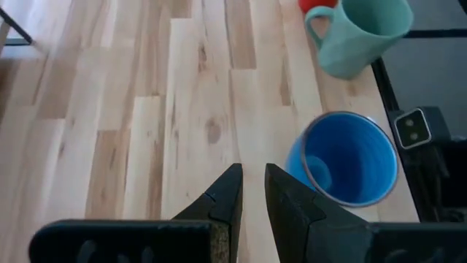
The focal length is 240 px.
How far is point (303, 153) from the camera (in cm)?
20.5
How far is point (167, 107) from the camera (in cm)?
32.6
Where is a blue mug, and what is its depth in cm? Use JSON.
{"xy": [351, 158], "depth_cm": 26.2}
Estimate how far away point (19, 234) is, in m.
0.260
